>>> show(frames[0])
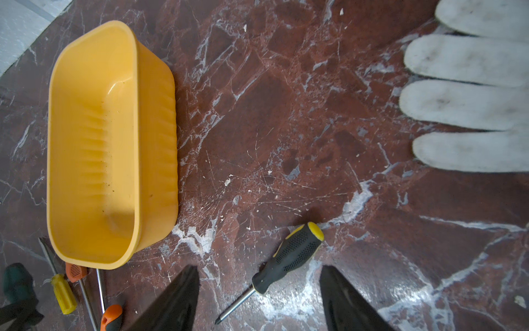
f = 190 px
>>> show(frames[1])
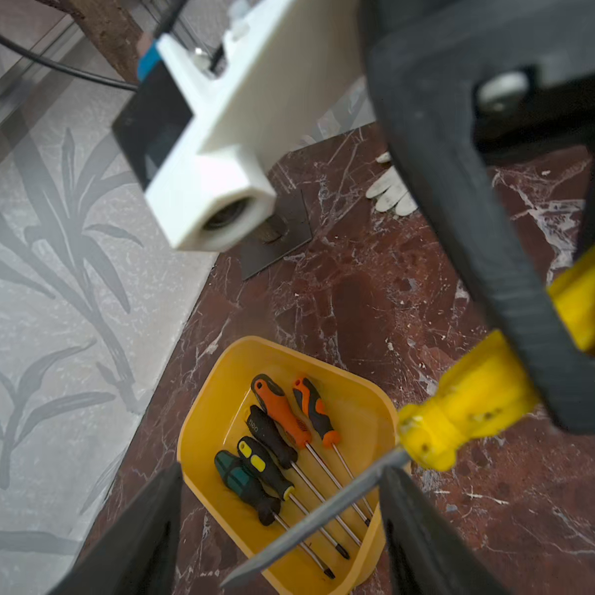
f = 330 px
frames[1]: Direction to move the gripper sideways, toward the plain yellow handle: right.
